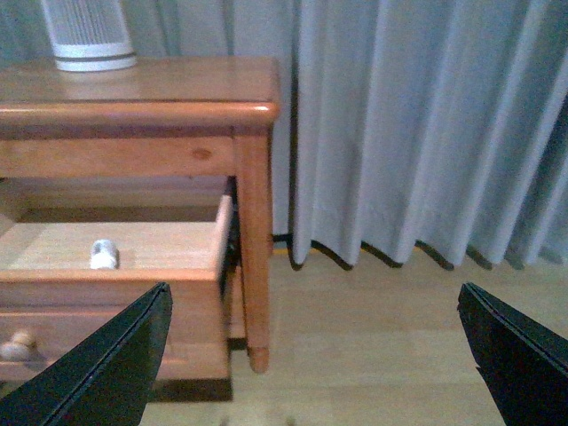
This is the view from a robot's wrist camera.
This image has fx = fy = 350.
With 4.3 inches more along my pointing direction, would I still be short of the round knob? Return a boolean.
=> true
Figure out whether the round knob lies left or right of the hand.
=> Should be left.
